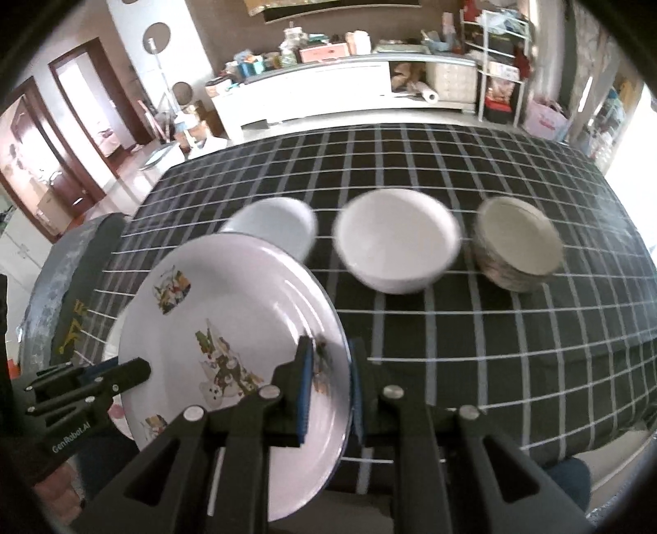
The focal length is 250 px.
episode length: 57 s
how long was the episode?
57 s
How far apart, point to point, are the patterned bowl at pixel (518, 247) and the point at (451, 351)? Round it.
It comes to 0.13 m.
What is the distance between the camera and the patterned bowl at pixel (518, 247)? Round it.
About 0.20 m.
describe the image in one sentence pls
A black gripper holds a big white dish with small printed pictures near a table with a dark grid-patterned cover, with more bowls lined up on it and a cluttered room behind.
Tell me if the small white bowl at pixel (275, 230) is beyond 0.2 m from the camera.
yes
Relative to the camera, is the point at (444, 218) farther off than the point at (409, 250)?
no
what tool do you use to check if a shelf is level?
a spirit level
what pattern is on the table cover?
It has a grid of pale lines on a dark background.
